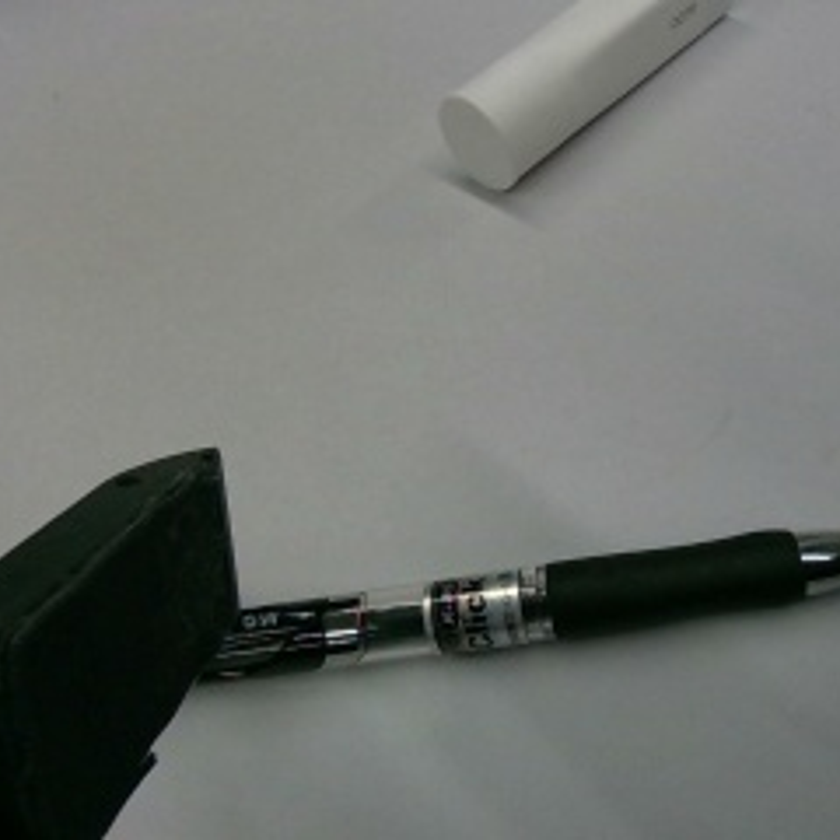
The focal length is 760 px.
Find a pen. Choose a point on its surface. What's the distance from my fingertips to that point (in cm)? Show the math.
Where the fingertips would meet: at (590, 478), depth ≈ 11.2 cm
Pen: at (572, 600), depth ≈ 11.7 cm
Forward = object depth - fingertip depth = 11.7 - 11.2 = 0.5 cm
Right of the fingertips ≈ -0.2 cm
Down from the fingertips ≈ 1.9 cm
Distance = sqrt(forward^2 + right^2 + down^2) = sqrt(0.5^2 + (-0.2)^2 + 1.9^2) = 2.0 cm
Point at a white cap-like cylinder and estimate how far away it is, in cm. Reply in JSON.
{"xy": [610, 40], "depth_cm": 18.1}
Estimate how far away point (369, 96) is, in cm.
21.7
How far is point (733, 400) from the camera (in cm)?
14.1
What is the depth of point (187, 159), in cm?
21.7
